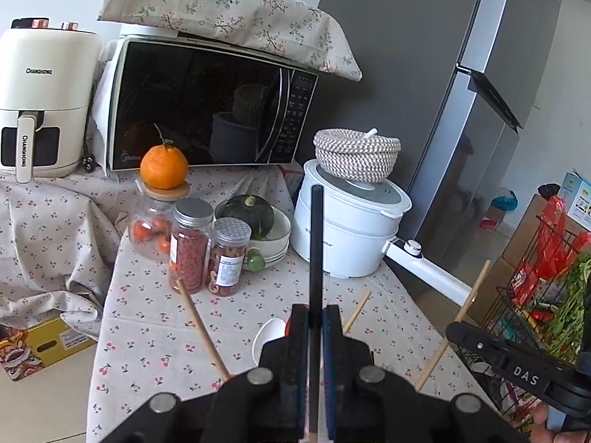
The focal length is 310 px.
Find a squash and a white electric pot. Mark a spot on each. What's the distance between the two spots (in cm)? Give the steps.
Squash: at (255, 211), depth ≈ 56.3 cm
White electric pot: at (363, 215), depth ≈ 55.9 cm
Difference in the image plane ≈ 19.4 cm
Depth difference = 56.3 - 55.9 = 0.4 cm
Distance = √(difference in the image plane² + depth difference²) = √(19.4² + 0.4²) = 19.4 cm
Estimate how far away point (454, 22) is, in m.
0.58
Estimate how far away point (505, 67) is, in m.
0.64
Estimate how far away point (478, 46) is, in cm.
55.5
